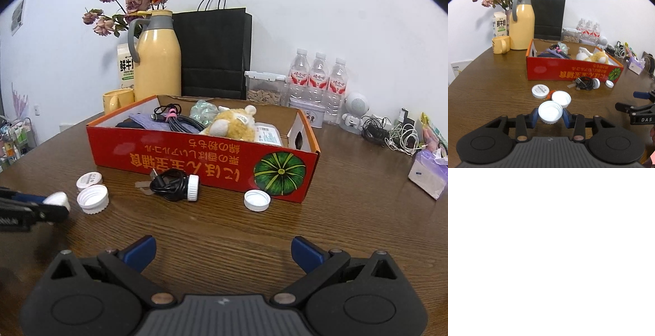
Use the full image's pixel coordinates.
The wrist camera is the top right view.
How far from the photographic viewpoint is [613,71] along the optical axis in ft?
0.890

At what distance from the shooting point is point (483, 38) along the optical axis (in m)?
0.590

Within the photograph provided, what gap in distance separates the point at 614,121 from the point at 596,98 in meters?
0.079

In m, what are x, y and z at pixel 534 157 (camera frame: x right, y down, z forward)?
(-0.009, 0.039, 0.042)

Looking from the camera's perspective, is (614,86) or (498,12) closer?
(614,86)

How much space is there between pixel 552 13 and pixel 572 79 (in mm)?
465

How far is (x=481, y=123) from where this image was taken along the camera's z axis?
0.469ft

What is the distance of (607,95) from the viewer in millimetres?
247

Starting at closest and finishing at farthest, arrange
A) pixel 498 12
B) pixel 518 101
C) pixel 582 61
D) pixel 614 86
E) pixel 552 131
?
1. pixel 552 131
2. pixel 518 101
3. pixel 582 61
4. pixel 614 86
5. pixel 498 12

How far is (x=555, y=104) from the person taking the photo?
15.1 centimetres

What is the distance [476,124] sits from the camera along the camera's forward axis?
13.9 cm

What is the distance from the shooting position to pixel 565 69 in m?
0.250

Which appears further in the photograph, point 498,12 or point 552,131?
point 498,12

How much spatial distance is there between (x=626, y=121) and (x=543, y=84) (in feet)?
0.798

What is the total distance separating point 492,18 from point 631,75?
3.375ft

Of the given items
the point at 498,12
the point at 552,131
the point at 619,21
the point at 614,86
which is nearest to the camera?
the point at 552,131

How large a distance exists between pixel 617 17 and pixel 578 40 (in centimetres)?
47.0

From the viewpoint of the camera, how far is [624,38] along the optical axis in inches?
25.27

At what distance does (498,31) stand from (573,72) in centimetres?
50.1

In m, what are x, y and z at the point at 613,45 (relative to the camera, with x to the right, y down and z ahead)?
(0.535, -0.348, 0.638)

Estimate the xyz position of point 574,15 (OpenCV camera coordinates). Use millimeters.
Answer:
(170, -527, 554)

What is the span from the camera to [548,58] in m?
0.222

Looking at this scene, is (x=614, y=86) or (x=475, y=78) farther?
(x=614, y=86)
